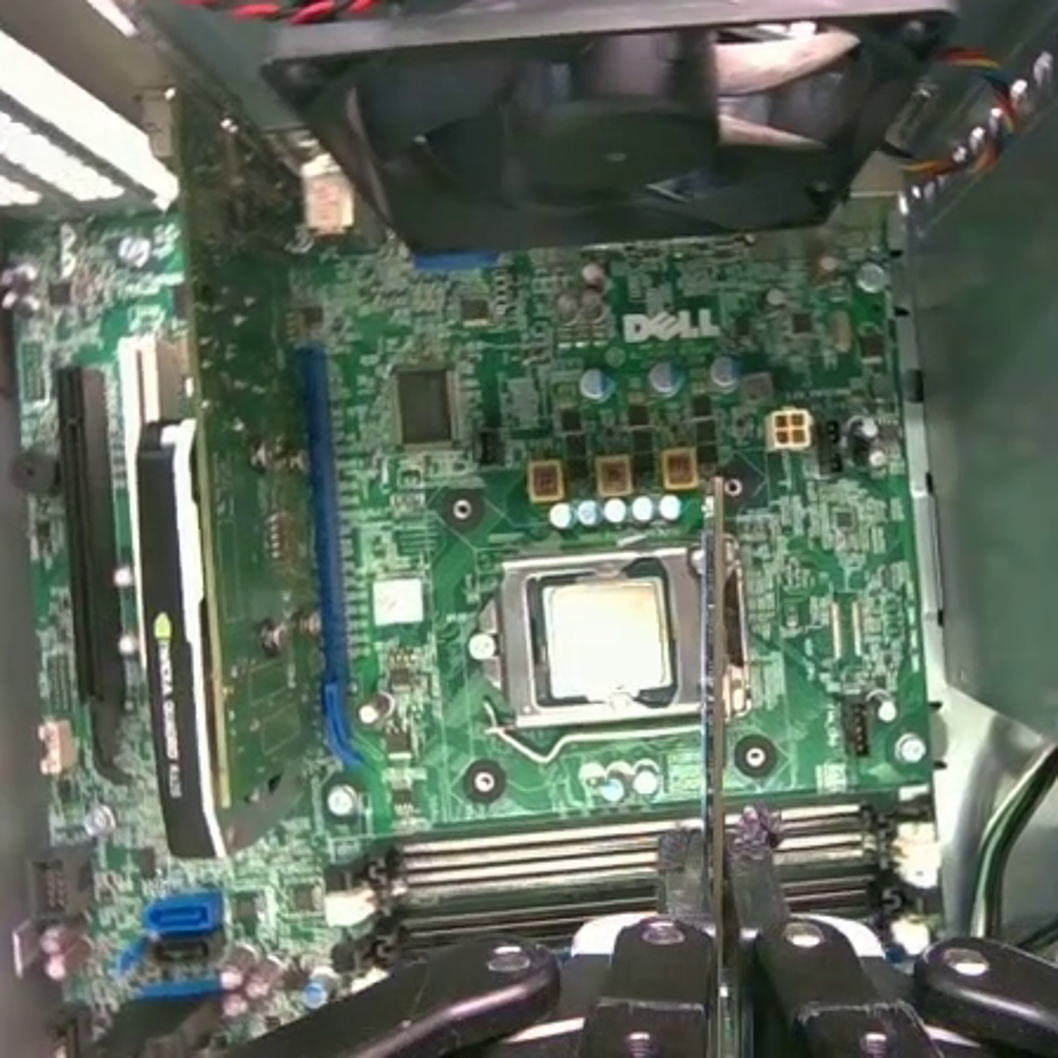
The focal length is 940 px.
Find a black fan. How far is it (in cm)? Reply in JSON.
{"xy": [610, 93], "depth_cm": 14.6}
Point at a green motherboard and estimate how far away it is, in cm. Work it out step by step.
Location: (445, 395)
Opposite edges: (33, 573), (911, 548)
Apparent span = √((911 − 33)² + (573 − 548)²) = 878 px
Real span ≈ 24.1 cm
Depth = focal length × real span / apparent span = 940 × 24.1 / 878 = 25.8 cm
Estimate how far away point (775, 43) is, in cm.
14.1
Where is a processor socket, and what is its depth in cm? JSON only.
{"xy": [591, 638], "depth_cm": 25.2}
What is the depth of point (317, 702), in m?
0.236
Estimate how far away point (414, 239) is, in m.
0.193
